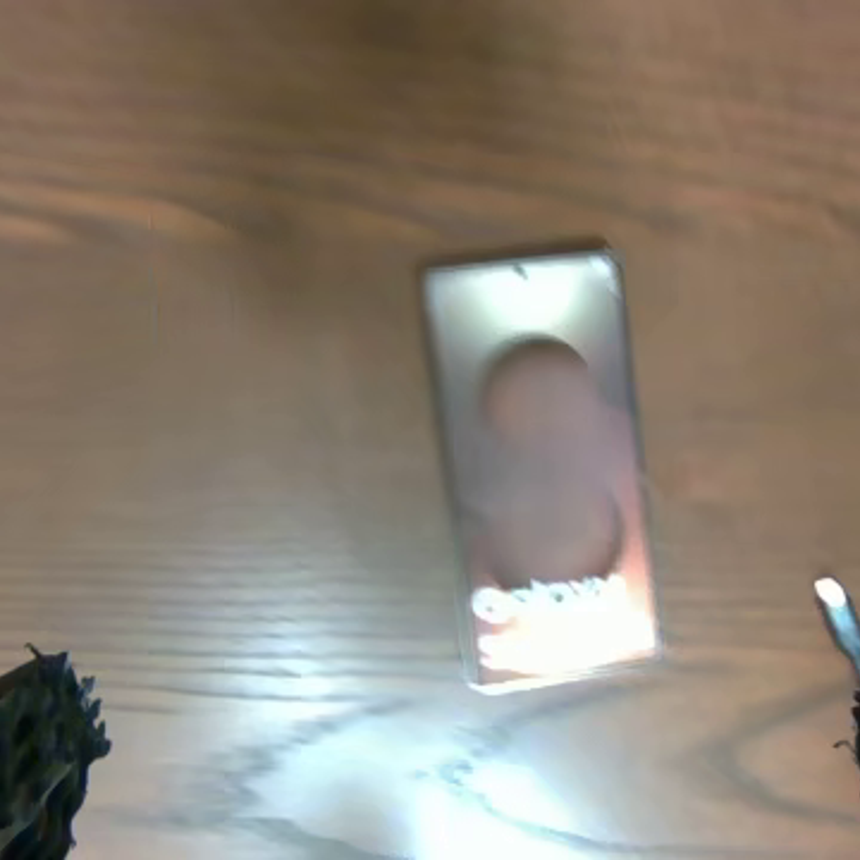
**Tell me if the tool tip is pointed at the phone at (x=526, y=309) with no more than 1cm of miss.**
no

**Still short of the phone after the jaws advance 48cm straight ahead?**
no

